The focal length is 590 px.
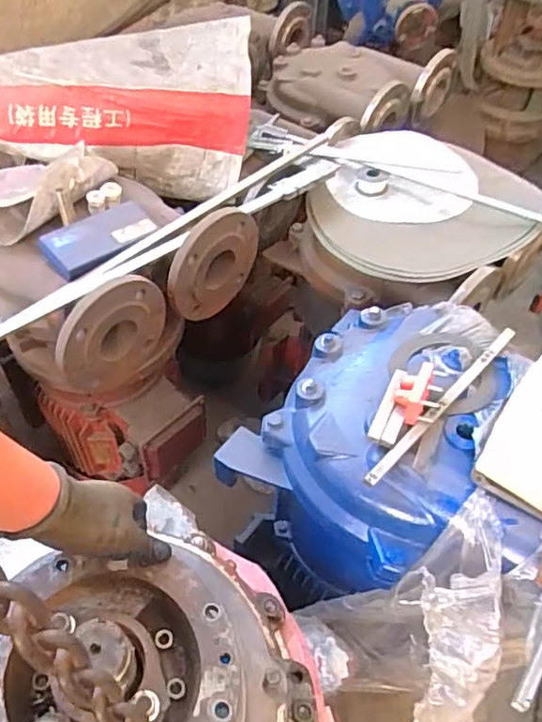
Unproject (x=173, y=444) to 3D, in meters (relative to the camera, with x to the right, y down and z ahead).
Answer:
(-0.192, 0.165, 1.125)

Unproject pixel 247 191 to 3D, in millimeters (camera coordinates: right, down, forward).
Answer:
(-42, -264, 936)

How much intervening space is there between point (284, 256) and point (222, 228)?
27.6 cm

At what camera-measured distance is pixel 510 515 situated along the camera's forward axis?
612mm

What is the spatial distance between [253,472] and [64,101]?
660mm

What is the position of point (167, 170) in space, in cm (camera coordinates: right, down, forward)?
(-18.7, -33.6, 104.0)

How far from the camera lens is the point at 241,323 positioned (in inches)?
58.26

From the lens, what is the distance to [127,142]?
3.206 ft

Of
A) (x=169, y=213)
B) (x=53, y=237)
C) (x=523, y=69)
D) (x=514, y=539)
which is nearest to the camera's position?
(x=514, y=539)

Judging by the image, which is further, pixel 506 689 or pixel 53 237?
pixel 506 689

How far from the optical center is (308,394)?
0.701 meters

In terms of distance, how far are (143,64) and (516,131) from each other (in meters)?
1.660

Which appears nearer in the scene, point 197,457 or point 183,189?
point 183,189

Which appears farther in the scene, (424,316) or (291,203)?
(291,203)

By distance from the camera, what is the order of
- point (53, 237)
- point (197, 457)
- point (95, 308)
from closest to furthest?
point (95, 308) → point (53, 237) → point (197, 457)

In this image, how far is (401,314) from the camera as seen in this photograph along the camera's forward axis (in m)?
0.833

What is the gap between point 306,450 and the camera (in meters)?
0.689

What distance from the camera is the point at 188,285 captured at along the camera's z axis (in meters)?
0.849

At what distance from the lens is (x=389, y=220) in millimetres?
1044

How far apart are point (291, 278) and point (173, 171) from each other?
403 millimetres

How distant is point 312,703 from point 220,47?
0.978 m

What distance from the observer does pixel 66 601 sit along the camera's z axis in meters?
0.549

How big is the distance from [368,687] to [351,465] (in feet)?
2.057
